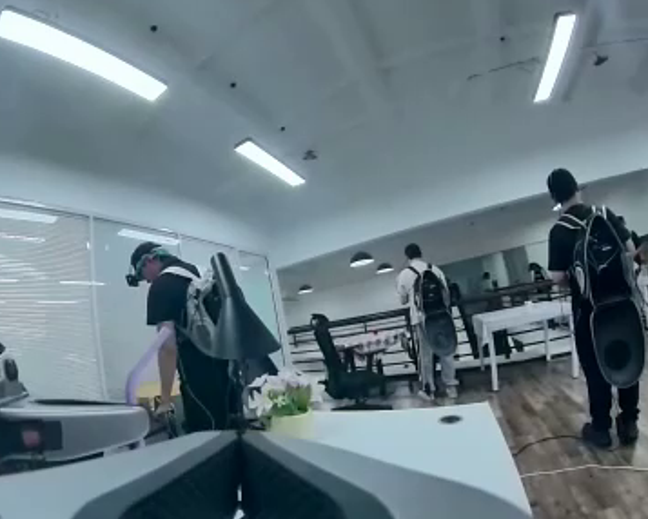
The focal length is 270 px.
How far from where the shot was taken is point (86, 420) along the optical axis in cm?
10.7

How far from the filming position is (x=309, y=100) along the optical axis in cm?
336.2

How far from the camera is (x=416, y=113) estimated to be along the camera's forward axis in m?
3.969

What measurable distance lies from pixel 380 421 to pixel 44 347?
7.788 feet

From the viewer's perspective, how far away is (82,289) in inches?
70.19

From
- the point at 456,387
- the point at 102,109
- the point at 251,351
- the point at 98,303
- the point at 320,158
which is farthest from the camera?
the point at 320,158

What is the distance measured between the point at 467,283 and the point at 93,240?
5543 mm

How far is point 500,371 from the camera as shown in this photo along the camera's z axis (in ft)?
10.463

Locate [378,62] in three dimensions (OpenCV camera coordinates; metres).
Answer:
(0.727, -2.287, 3.022)

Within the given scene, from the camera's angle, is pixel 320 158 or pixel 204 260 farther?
pixel 320 158

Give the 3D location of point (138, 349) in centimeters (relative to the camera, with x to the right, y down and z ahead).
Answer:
(-170.3, 81.7, 207.0)

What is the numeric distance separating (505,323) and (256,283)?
3.255 metres

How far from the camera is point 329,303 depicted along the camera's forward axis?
548.4 centimetres

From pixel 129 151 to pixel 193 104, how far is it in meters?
0.993

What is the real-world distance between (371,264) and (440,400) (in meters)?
3.335

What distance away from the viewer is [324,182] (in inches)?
192.59

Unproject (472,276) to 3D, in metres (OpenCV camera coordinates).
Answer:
(2.667, 0.245, 4.879)

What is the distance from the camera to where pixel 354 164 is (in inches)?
187.13

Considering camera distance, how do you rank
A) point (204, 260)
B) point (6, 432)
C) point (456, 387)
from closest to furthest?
point (6, 432)
point (456, 387)
point (204, 260)

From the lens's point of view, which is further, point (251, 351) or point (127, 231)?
point (127, 231)

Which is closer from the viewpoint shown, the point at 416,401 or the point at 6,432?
the point at 6,432

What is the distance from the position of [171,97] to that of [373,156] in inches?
126.25

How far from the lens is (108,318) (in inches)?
75.05
